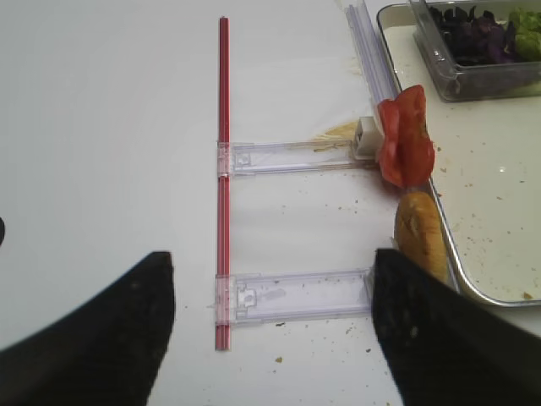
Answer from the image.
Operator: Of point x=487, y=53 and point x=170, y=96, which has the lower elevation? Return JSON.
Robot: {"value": "point x=170, y=96"}
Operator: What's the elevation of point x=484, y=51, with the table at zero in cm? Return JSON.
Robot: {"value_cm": 3.3}
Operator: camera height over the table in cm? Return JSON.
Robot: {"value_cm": 32.8}
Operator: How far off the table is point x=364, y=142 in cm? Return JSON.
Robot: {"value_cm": 2.9}
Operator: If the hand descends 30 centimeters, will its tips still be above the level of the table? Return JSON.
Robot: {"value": false}
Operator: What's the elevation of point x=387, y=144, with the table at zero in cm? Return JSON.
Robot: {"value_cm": 4.1}
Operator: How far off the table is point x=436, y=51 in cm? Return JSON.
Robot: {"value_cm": 3.4}
